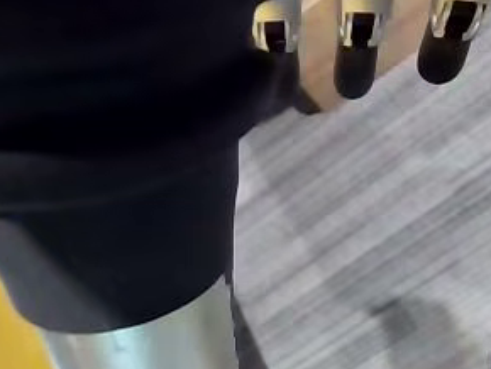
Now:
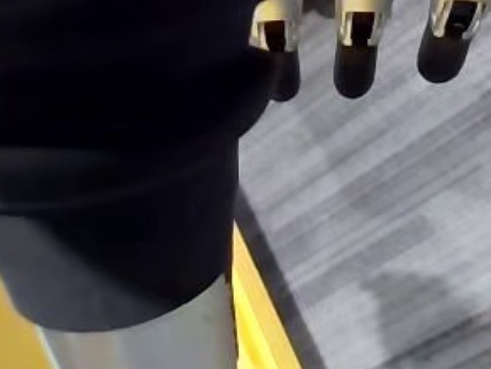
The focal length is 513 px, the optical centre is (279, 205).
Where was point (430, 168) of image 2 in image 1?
[411, 262]
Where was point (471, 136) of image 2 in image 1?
[448, 230]
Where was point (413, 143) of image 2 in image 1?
[393, 236]
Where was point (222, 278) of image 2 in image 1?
on the gripper
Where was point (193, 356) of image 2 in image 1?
on the gripper
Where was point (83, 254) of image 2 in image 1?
on the gripper
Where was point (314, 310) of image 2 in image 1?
out of view
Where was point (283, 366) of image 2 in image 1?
out of view
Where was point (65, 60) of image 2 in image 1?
on the gripper
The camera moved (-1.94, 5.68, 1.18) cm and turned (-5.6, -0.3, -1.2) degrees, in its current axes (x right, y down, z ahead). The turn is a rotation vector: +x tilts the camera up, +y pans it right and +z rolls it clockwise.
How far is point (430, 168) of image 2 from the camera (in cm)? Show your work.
In image 1: (411, 262)
Lens distortion: small
Without the rotation = (411, 262) rotated by (5.6, 0.3, 1.2) degrees = (412, 214)
Shift in y = 214 - 168 = 46 px
Pixels from centre = 214 - 205 = 9 px
Depth = (focal length * move down - pixels from centre * move ahead) / shift = (513 * 5.68 - 9 * 1.18) / 46 = (2913.84 - 10.62) / 46 = 2903.22 / 46 = 63.1 cm
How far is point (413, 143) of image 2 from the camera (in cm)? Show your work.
In image 1: (393, 236)
Lens distortion: small
Without the rotation = (393, 236) rotated by (5.6, 0.3, 1.2) degrees = (396, 188)
Shift in y = 188 - 143 = 45 px
Pixels from centre = 188 - 205 = -17 px
Depth = (focal length * move down - pixels from centre * move ahead) / shift = (513 * 5.68 - (-17) * 1.18) / 45 = (2913.84 - (-20.06)) / 45 = 2933.9 / 45 = 65.2 cm
